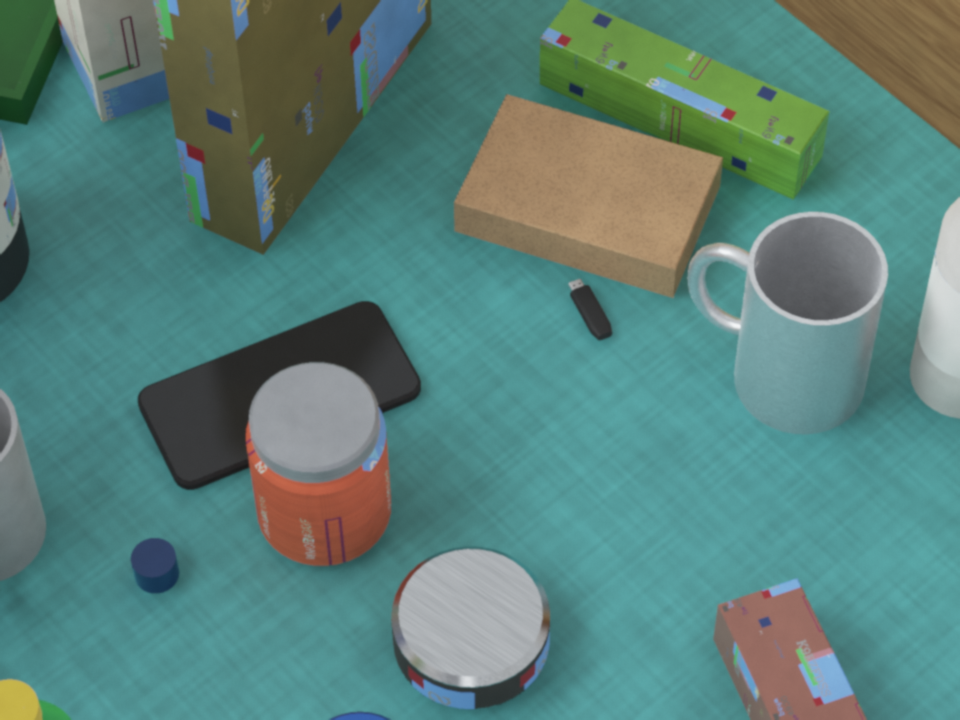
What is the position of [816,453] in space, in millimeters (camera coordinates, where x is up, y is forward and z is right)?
(-53, 1540, 191)

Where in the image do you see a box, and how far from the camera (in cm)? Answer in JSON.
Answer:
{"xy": [682, 97], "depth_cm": 162.5}

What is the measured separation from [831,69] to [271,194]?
1.208ft

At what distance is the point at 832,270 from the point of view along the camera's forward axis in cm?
153.2

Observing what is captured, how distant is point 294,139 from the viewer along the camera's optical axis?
158.8cm

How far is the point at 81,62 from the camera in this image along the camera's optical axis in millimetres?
1666

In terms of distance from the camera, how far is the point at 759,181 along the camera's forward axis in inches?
64.68

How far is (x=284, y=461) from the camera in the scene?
1.419m

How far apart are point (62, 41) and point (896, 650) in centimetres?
65.4

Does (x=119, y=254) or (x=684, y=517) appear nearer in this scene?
(x=684, y=517)

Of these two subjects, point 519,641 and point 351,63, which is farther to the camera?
point 351,63

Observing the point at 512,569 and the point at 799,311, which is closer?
the point at 512,569

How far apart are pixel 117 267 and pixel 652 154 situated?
1.072 ft

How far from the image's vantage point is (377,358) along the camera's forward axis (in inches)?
61.74

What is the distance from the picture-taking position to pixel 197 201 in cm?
160.9

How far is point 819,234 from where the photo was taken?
1509 millimetres

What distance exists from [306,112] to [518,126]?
0.133m

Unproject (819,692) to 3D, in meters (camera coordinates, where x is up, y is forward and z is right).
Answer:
(-0.173, 1.411, 0.177)
